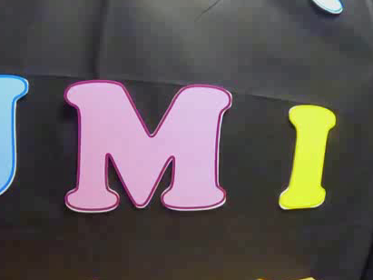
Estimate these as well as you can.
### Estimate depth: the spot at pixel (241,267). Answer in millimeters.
About 691 mm

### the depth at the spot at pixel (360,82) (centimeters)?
About 77 cm

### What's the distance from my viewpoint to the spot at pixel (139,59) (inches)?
About 24 in

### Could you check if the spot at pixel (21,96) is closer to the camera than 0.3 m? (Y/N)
N

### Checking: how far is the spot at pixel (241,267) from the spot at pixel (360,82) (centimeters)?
About 71 cm

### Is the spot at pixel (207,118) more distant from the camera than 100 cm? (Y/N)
N

